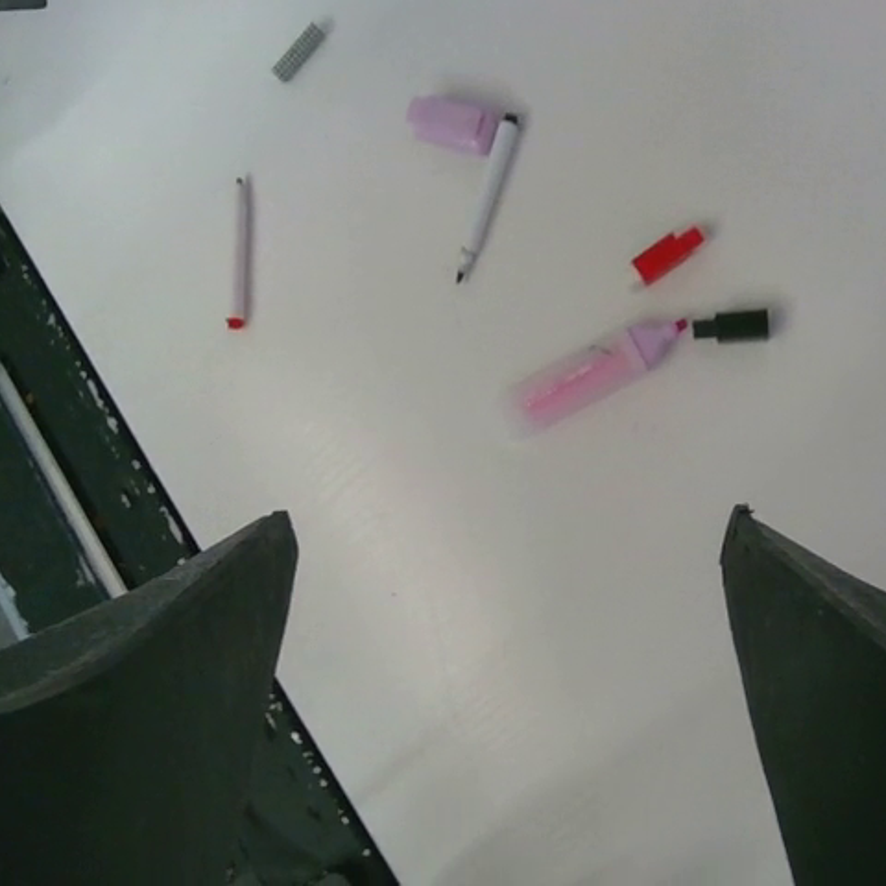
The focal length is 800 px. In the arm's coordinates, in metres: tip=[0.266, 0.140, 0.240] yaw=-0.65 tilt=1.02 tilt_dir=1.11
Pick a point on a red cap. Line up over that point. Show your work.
Red cap: pixel (674, 248)
Going straight down, the gripper lands at: (657, 526)
Gap right in the image ≈ 0.012 m
Gap up in the image ≈ 0.127 m
Image right, in the arm's axes = (cos(yaw), sin(yaw)) = (cos(-0.65), sin(-0.65)) = (0.796, -0.605)
Image up, in the arm's axes = (-sin(yaw), cos(yaw)) = (0.605, 0.796)
Move = gap right × image right + gap up × image up = 0.012 × (0.796, -0.605) + 0.127 × (0.605, 0.796) = (0.086, 0.094) m
Target = tip + move = (0.266, 0.140) + (0.086, 0.094) = (0.352, 0.234) m
Length of the move = √(0.086² + 0.094²) = 0.127 m
Already lined up (within 0.02 m)? 0.127 ≥ 0.02, so no
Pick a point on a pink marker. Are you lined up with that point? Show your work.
Pink marker: pixel (632, 351)
Going straight down, the gripper lands at: (657, 526)
Gap right in the image ≈ -0.008 m
Gap up in the image ≈ 0.080 m
Image right, in the arm's axes = (cos(yaw), sin(yaw)) = (cos(-0.65), sin(-0.65)) = (0.796, -0.605)
Image up, in the arm's axes = (-sin(yaw), cos(yaw)) = (0.605, 0.796)
Move = gap right × image right + gap up × image up = -0.008 × (0.796, -0.605) + 0.080 × (0.605, 0.796) = (0.042, 0.069) m
Target = tip + move = (0.266, 0.140) + (0.042, 0.069) = (0.308, 0.209) m
Length of the move = √(0.042² + 0.069²) = 0.081 m
Lined up (within 0.02 m)? 0.081 ≥ 0.02, so no
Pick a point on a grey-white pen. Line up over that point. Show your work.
Grey-white pen: pixel (506, 137)
Going straight down, the gripper lands at: (657, 526)
Gap right in the image ≈ -0.070 m
Gap up in the image ≈ 0.193 m
Image right, in the arm's axes = (cos(yaw), sin(yaw)) = (cos(-0.65), sin(-0.65)) = (0.796, -0.605)
Image up, in the arm's axes = (-sin(yaw), cos(yaw)) = (0.605, 0.796)
Move = gap right × image right + gap up × image up = -0.070 × (0.796, -0.605) + 0.193 × (0.605, 0.796) = (0.061, 0.196) m
Target = tip + move = (0.266, 0.140) + (0.061, 0.196) = (0.327, 0.336) m
Length of the move = √(0.061² + 0.196²) = 0.205 m
Already lined up (within 0.02 m)? 0.205 ≥ 0.02, so no
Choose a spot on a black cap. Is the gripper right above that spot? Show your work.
Black cap: pixel (741, 323)
Going straight down, the gripper lands at: (657, 526)
Gap right in the image ≈ 0.041 m
Gap up in the image ≈ 0.090 m
Image right, in the arm's axes = (cos(yaw), sin(yaw)) = (cos(-0.65), sin(-0.65)) = (0.796, -0.605)
Image up, in the arm's axes = (-sin(yaw), cos(yaw)) = (0.605, 0.796)
Move = gap right × image right + gap up × image up = 0.041 × (0.796, -0.605) + 0.090 × (0.605, 0.796) = (0.087, 0.047) m
Target = tip + move = (0.266, 0.140) + (0.087, 0.047) = (0.353, 0.187) m
Length of the move = √(0.087² + 0.047²) = 0.099 m
Lined up (within 0.02 m)? 0.099 ≥ 0.02, so no
